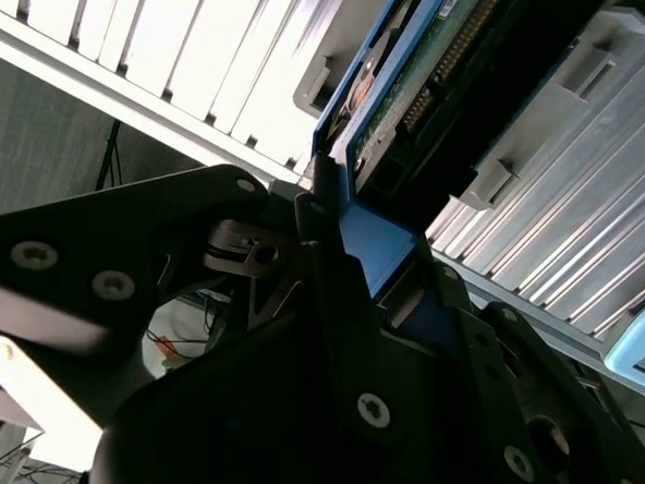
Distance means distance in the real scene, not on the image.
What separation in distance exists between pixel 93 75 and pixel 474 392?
0.388 m

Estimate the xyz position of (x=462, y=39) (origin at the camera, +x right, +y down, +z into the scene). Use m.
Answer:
(0.034, -0.049, 0.102)

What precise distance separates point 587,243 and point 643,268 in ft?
0.245

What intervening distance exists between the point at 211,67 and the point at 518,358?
1.066ft

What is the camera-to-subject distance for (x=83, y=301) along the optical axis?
66 millimetres

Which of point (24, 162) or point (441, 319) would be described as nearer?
point (441, 319)

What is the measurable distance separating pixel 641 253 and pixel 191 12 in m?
0.476

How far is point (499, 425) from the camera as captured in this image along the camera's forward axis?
73 mm

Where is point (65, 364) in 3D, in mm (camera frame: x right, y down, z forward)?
(-40, 19, 67)

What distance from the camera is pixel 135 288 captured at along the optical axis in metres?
0.071

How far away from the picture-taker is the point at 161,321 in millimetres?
1409

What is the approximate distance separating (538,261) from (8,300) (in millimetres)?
461

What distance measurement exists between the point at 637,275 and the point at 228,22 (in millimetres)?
468

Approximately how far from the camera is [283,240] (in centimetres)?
10.8

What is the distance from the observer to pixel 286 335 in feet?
0.258

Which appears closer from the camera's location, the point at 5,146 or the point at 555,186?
the point at 555,186

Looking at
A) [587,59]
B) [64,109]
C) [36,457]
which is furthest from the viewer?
[36,457]

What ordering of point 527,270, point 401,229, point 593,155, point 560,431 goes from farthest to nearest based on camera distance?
point 527,270, point 593,155, point 401,229, point 560,431

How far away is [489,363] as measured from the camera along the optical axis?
0.282ft

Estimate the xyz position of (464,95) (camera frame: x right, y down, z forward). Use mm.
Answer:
(35, -36, 105)

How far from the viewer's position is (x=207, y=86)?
14.03 inches

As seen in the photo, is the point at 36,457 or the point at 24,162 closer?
the point at 24,162

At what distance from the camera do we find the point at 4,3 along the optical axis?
12.83 inches
